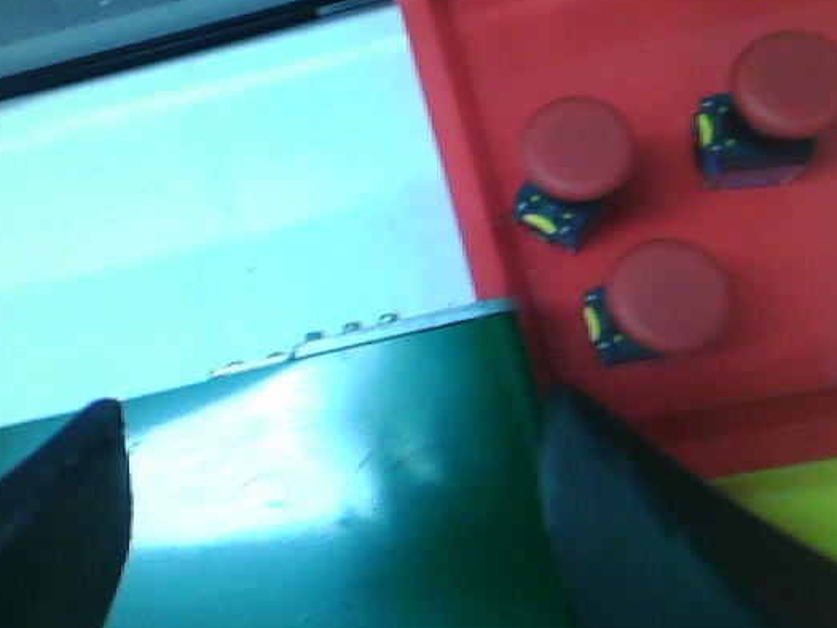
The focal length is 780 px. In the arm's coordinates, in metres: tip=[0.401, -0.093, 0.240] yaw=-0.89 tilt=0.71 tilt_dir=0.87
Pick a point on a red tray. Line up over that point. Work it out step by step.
Red tray: pixel (636, 24)
Where the gripper would land: (424, 485)
Offset right in the picture: about 0.103 m
Offset up in the picture: about 0.197 m
Picture right, in the arm's axes = (cos(yaw), sin(yaw)) = (cos(-0.89), sin(-0.89)) = (0.629, -0.777)
Picture up, in the arm's axes = (-sin(yaw), cos(yaw)) = (0.777, 0.629)
Move = offset right * picture right + offset up * picture up = 0.103 * (0.629, -0.777) + 0.197 * (0.777, 0.629) = (0.218, 0.044) m
New position = tip + move = (0.401, -0.093) + (0.218, 0.044) = (0.619, -0.049) m
Distance to move = sqrt(0.218^2 + 0.044^2) = 0.222 m
Lined up before the move (within 0.02 m)? 0.222 >= 0.02, so no
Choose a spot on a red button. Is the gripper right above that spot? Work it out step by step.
Red button: pixel (579, 145)
Where the gripper would land: (424, 485)
Offset right in the picture: about 0.060 m
Offset up in the picture: about 0.108 m
Picture right, in the arm's axes = (cos(yaw), sin(yaw)) = (cos(-0.89), sin(-0.89)) = (0.629, -0.777)
Picture up, in the arm's axes = (-sin(yaw), cos(yaw)) = (0.777, 0.629)
Move = offset right * picture right + offset up * picture up = 0.060 * (0.629, -0.777) + 0.108 * (0.777, 0.629) = (0.122, 0.021) m
New position = tip + move = (0.401, -0.093) + (0.122, 0.021) = (0.523, -0.072) m
Distance to move = sqrt(0.122^2 + 0.021^2) = 0.124 m
Lined up (within 0.02 m)? 0.124 >= 0.02, so no
